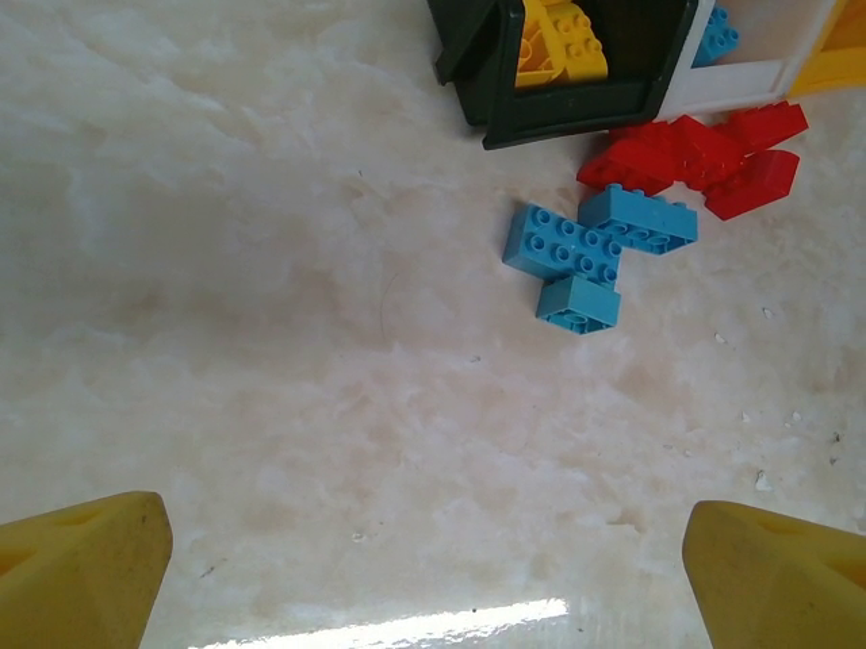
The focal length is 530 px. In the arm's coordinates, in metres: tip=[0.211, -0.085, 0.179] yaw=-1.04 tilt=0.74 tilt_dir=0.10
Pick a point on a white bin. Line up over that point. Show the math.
White bin: pixel (731, 84)
Where the gripper would land: (296, 468)
Offset right in the image ≈ 0.253 m
Offset up in the image ≈ 0.239 m
Image right, in the arm's axes = (cos(yaw), sin(yaw)) = (cos(-1.04), sin(-1.04)) = (0.506, -0.862)
Image up, in the arm's axes = (-sin(yaw), cos(yaw)) = (0.862, 0.506)
Move = offset right × image right + offset up × image up = 0.253 × (0.506, -0.862) + 0.239 × (0.862, 0.506) = (0.334, -0.097) m
Target = tip + move = (0.211, -0.085) + (0.334, -0.097) = (0.545, -0.182) m
Distance to move = √(0.334² + (-0.097)²) = 0.348 m
Lined up already (within 0.02 m)? 0.348 ≥ 0.02, so no
